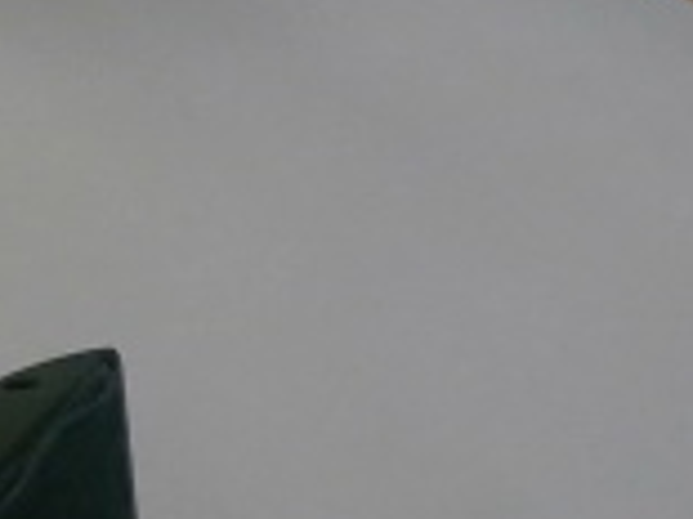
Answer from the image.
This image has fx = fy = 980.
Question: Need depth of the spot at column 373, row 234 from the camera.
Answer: About 256 mm.

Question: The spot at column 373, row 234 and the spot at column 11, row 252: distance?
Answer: About 88 mm.

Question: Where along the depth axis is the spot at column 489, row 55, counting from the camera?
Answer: About 356 mm.

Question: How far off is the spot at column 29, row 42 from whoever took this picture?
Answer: About 292 mm.

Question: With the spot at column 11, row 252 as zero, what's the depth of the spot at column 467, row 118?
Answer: About 94 mm.

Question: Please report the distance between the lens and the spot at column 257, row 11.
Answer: About 341 mm.

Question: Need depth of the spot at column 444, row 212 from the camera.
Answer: About 271 mm.

